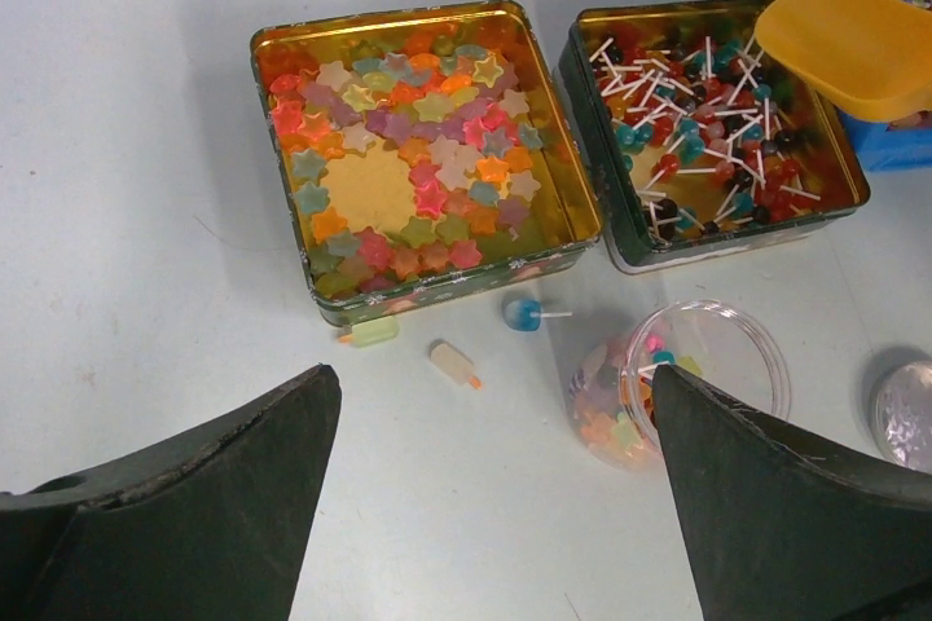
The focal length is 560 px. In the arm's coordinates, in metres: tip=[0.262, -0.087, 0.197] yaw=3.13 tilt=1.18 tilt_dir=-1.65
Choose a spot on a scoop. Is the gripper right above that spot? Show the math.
Scoop: at (873, 51)
Where the gripper would land: (438, 432)
Gap right in the image ≈ 0.231 m
Gap up in the image ≈ 0.206 m
Image right, in the arm's axes = (cos(yaw), sin(yaw)) = (cos(3.13), sin(3.13)) = (-1.000, 0.012)
Image up, in the arm's axes = (-sin(yaw), cos(yaw)) = (-0.012, -1.000)
Move = gap right · image right + gap up · image up = 0.231 · (-1.000, 0.012) + 0.206 · (-0.012, -1.000) = (-0.233, -0.203) m
Goal = tip + move = (0.262, -0.087) + (-0.233, -0.203) = (0.029, -0.290) m
Length of the move = √((-0.233)² + (-0.203)²) = 0.309 m
Lined up (within 0.02 m)? 0.309 ≥ 0.02, so no
